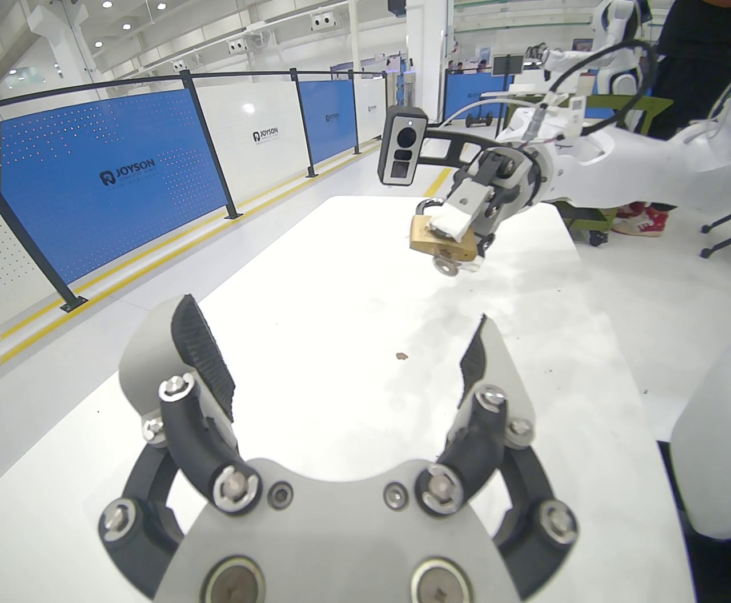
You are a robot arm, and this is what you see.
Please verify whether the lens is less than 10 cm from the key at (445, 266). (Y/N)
N.
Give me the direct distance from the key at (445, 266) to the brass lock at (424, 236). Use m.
Around 0.025 m.
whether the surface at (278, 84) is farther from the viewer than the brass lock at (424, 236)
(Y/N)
Y.
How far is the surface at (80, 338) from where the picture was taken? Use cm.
Around 140.7 cm.
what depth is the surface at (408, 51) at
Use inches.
Around 174.3 in.
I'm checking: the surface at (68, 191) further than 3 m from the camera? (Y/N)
N.
